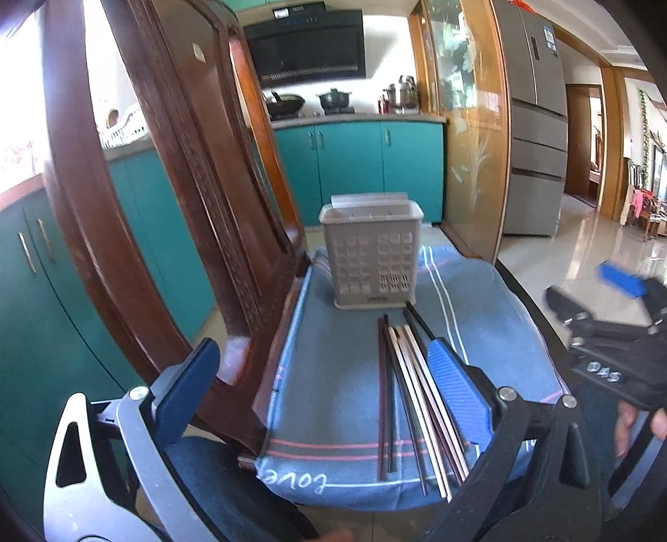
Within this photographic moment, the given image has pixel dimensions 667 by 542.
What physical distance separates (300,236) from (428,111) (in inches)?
72.73

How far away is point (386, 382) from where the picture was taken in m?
0.277

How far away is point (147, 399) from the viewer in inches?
2.39

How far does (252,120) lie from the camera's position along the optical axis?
37.3 centimetres

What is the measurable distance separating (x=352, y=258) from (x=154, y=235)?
0.685 meters

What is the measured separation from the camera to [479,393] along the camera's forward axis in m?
0.065

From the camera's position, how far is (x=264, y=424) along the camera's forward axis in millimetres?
232

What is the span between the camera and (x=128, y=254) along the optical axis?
11.6cm

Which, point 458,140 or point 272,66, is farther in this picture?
point 272,66

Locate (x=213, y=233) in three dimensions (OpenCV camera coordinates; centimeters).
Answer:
(-9.9, -3.2, 21.5)

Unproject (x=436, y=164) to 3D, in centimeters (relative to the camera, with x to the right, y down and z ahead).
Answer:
(74.9, -68.7, 147.0)

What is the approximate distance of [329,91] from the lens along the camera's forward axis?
150.4cm

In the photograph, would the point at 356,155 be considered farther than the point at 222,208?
Yes

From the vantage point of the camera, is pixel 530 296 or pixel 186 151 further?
pixel 530 296

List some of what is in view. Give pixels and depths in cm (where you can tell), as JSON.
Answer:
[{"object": "grey perforated utensil holder", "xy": [373, 257], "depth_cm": 36.1}, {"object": "glass sliding door", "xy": [471, 138]}, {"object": "fridge", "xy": [537, 125]}, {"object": "blue cloth", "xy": [333, 375], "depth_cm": 29.4}]

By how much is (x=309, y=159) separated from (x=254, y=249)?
1424 mm

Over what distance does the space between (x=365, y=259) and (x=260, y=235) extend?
6.01 inches

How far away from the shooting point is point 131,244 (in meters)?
0.119
